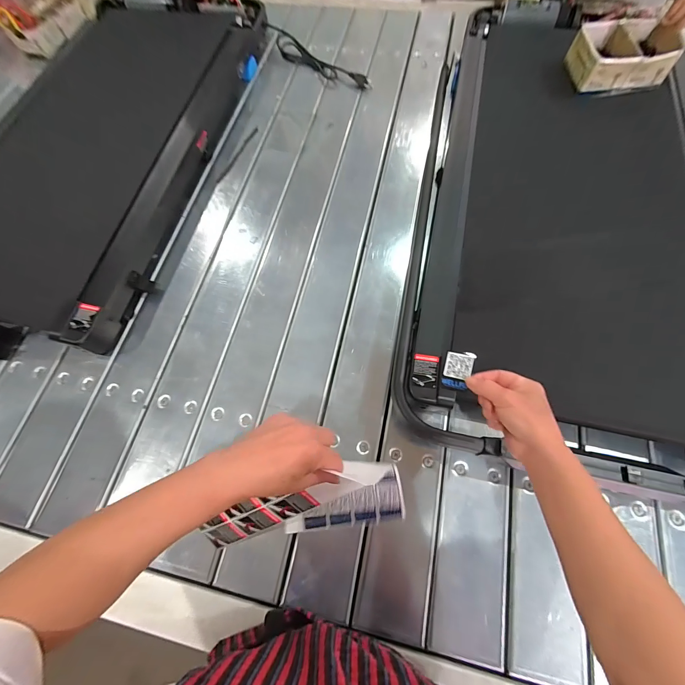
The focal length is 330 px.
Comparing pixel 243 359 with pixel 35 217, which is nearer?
pixel 243 359

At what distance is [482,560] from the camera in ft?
1.511

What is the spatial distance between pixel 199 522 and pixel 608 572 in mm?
331

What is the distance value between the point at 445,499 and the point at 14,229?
1135mm

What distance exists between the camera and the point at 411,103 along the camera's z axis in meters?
0.862

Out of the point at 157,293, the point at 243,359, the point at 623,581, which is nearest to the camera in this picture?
the point at 623,581

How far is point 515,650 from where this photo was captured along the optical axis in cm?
42.1

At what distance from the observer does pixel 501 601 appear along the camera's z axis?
0.441 m

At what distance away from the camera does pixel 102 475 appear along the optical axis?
0.531 metres

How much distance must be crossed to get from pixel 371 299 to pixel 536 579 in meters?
0.490

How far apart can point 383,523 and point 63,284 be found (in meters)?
1.032

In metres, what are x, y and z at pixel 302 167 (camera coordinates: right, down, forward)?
(-0.096, -0.420, 0.791)

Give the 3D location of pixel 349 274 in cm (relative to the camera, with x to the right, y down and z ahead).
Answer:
(1.4, -13.6, 65.8)

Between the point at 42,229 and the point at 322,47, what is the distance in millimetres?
938

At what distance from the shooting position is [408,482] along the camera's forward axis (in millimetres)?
503

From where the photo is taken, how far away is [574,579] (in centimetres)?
28.5

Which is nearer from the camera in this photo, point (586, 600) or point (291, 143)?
point (586, 600)

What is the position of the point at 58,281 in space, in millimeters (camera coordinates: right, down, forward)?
(-782, -169, 906)

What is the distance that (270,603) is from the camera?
17.92 inches

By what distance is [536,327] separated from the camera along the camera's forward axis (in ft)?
2.080

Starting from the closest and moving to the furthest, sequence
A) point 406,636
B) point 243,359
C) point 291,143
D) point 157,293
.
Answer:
point 406,636
point 243,359
point 157,293
point 291,143

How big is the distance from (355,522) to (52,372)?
2.004 ft

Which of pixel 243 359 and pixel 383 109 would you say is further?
pixel 383 109
